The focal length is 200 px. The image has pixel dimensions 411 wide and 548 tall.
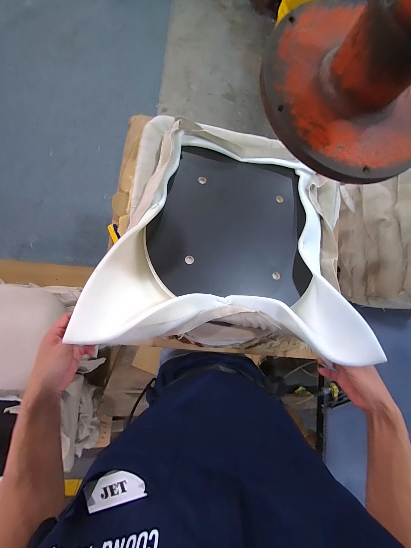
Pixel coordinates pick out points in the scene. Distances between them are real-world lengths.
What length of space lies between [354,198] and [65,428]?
167.9 centimetres

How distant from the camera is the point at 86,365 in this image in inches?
43.24

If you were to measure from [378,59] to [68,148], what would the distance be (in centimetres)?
210.7

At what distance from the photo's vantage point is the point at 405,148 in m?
0.15

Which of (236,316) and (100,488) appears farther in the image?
(236,316)

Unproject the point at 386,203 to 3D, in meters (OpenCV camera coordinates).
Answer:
(0.628, -0.244, 0.676)

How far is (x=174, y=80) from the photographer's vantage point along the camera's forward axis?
1.63 meters

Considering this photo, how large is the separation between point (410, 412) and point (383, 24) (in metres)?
1.81

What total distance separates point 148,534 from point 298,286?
474 millimetres

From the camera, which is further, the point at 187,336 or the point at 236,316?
the point at 187,336

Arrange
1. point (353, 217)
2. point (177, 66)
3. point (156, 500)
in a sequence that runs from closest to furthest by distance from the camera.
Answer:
1. point (156, 500)
2. point (353, 217)
3. point (177, 66)

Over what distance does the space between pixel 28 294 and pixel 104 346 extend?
1.726 ft

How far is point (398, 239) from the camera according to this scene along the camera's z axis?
0.65 meters

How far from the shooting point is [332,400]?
864mm

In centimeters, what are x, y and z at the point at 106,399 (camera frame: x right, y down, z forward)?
(-61.3, 77.8, 120.9)

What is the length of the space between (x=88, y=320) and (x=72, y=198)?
154.9 cm

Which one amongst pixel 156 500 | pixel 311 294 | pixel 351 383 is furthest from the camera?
pixel 311 294

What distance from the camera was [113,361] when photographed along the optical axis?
4.360 feet

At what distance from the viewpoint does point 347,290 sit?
84.8cm

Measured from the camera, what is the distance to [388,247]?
0.68 meters

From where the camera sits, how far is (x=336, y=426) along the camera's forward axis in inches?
32.89

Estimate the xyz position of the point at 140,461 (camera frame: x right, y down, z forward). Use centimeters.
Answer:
(-6.0, 17.2, 17.9)

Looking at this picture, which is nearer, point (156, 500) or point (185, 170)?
point (156, 500)
